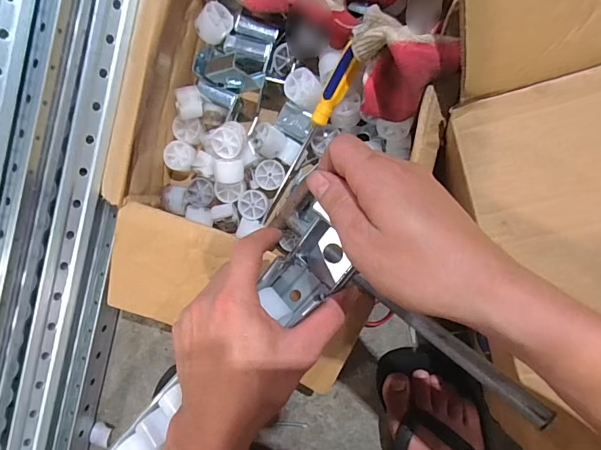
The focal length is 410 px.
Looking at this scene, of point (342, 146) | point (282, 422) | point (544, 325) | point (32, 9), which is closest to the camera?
point (544, 325)

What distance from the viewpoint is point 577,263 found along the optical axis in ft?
1.12

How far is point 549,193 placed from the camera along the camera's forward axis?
1.152 ft

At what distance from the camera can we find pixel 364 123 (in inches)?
18.54

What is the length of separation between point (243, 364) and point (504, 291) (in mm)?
150

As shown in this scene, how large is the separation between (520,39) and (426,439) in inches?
15.24

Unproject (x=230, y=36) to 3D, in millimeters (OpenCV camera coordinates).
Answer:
(-80, -209, 461)

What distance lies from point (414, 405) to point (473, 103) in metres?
0.32

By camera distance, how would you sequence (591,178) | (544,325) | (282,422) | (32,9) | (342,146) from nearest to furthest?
(544,325), (342,146), (591,178), (32,9), (282,422)

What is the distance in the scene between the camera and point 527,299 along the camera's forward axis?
0.659 ft

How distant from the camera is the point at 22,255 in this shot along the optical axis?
1.377 feet

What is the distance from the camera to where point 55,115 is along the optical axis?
0.42 metres

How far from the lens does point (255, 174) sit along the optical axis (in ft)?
1.57

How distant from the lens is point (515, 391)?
0.945 feet

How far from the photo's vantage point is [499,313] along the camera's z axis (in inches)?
7.90

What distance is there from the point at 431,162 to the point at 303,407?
12.86 inches

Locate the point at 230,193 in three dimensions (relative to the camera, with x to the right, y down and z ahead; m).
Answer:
(-0.084, -0.037, 0.484)

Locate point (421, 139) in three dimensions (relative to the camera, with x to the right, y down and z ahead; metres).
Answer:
(0.105, -0.075, 0.379)

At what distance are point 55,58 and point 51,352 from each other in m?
0.32

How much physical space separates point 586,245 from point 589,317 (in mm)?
168

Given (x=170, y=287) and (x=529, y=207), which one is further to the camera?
(x=170, y=287)

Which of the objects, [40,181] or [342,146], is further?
[40,181]
